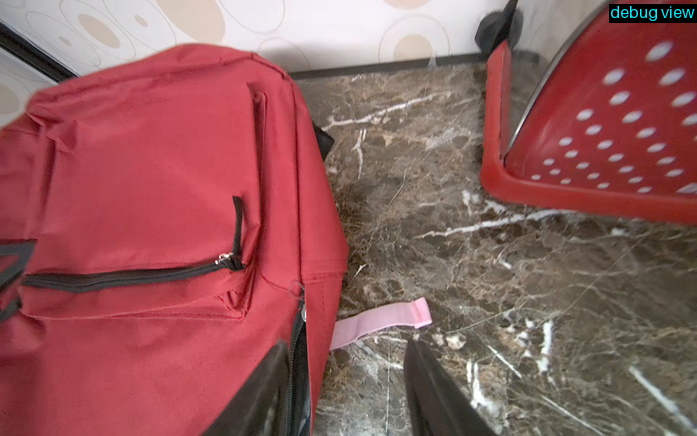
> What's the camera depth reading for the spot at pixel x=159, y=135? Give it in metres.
0.236 m.
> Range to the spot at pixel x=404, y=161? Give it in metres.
0.299 m.
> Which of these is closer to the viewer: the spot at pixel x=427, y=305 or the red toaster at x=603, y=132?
The red toaster at x=603, y=132.
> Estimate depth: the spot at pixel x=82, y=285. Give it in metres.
0.221 m.
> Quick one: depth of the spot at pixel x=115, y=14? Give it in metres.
0.415 m.
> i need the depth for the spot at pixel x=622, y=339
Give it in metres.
0.195 m.
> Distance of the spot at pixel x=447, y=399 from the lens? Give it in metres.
0.066 m.
